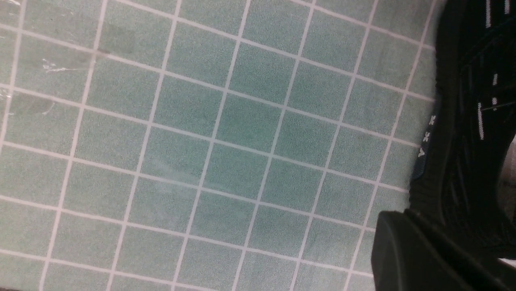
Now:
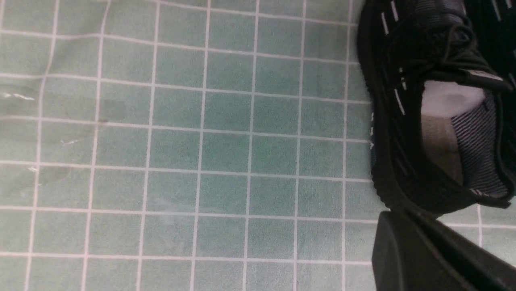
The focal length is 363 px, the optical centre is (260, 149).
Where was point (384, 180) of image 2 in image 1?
[425, 198]
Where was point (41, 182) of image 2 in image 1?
[13, 112]
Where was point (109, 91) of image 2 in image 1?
[118, 13]
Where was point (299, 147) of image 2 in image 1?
[336, 136]
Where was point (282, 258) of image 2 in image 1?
[286, 254]
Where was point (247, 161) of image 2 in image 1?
[272, 140]
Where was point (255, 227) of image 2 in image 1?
[264, 216]
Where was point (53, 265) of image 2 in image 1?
[19, 213]
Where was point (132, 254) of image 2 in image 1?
[116, 218]
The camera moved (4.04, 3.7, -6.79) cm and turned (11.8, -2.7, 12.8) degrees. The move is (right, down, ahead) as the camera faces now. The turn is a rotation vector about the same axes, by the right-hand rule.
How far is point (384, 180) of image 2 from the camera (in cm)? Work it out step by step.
Match in image 1: (425, 198)
Lens distortion: small
With the camera's turn undone = (425, 198) rotated by (-11.8, 2.7, -12.8) degrees = (469, 236)
Shift in x = 469 - 384 = 85 px
Pixels from centre = 469 - 260 = 209 px
Depth = (focal length * move right - pixels from centre * move ahead) / shift = (363 * 4.04 - 209 * (-6.79)) / 85 = (1466.52 - (-1419.11)) / 85 = 2885.63 / 85 = 33.9 cm
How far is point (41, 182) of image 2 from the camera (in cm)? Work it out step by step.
Match in image 1: (13, 112)
Lens distortion: small
With the camera's turn undone = (13, 112) rotated by (-11.8, 2.7, -12.8) degrees = (40, 240)
Shift in y = 240 - 182 = 58 px
Pixels from centre = 240 - 149 = 91 px
Depth = (focal length * move down - pixels from centre * move ahead) / shift = (363 * 3.7 - 91 * (-6.79)) / 58 = (1343.1 - (-617.89)) / 58 = 1960.99 / 58 = 33.8 cm
